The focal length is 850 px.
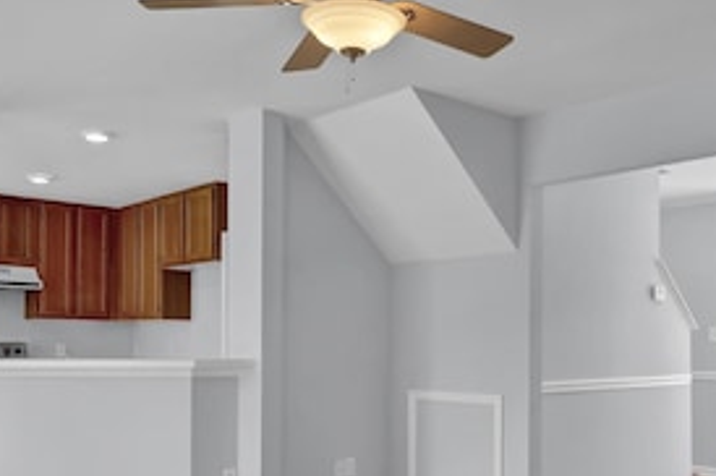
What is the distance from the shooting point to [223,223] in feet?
22.2

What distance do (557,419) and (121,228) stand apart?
4.64 metres

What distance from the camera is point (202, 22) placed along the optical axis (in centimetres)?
360

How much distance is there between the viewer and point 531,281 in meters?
4.87

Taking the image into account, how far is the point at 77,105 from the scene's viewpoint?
4817 mm

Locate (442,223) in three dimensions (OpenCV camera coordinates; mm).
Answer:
(512, -69, 5133)

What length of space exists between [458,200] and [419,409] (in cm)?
138

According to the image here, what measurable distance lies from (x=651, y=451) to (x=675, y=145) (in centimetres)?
230

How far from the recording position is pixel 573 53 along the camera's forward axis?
12.9 feet

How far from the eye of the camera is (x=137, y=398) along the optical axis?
4.59m

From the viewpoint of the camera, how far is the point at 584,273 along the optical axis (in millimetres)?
5246

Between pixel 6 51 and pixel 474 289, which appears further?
pixel 474 289

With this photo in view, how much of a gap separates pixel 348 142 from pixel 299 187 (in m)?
0.42

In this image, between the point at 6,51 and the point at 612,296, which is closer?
the point at 6,51

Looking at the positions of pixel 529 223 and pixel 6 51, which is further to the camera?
pixel 529 223

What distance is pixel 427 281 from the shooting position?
17.9ft

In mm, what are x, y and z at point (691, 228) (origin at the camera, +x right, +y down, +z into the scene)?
(3127, -65, 8002)

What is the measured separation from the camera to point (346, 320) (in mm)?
5372

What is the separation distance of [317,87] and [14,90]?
1.54 meters

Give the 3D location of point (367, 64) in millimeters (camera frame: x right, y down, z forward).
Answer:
(49, -786, 4128)

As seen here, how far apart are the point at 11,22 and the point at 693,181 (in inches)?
210
